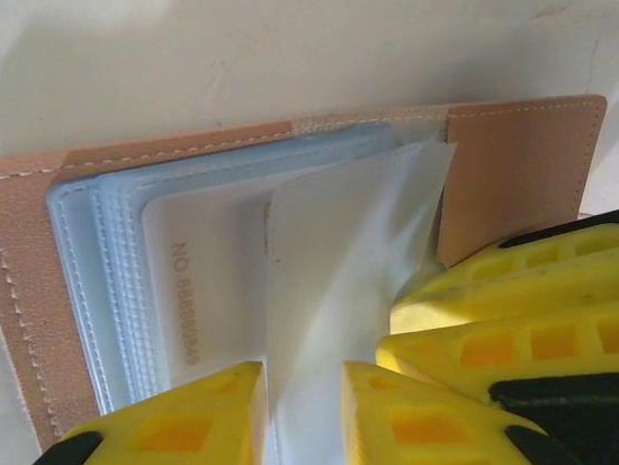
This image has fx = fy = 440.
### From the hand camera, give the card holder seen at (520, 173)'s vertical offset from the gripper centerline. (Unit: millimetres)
30 up

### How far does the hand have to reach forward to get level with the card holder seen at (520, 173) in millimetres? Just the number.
49

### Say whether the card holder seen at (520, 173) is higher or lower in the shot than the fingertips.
higher

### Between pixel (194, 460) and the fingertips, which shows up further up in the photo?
the fingertips

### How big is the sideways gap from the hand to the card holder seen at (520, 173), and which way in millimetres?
62 right

